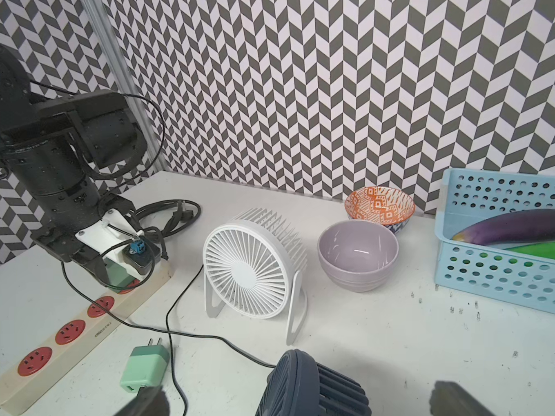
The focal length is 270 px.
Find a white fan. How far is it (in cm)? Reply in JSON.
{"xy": [252, 252], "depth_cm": 31.4}
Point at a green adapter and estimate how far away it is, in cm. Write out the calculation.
Position in the image: (149, 359)
Opposite edges: (128, 359), (164, 372)
Apparent size = √((164 − 128)² + (372 − 359)²) = 38 px
Real size ≈ 4.7 cm
Depth = focal length × real size ÷ apparent size = 270 × 4.7 ÷ 38 = 33.4 cm
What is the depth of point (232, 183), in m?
0.742
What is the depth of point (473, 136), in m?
0.434
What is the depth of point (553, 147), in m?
0.395
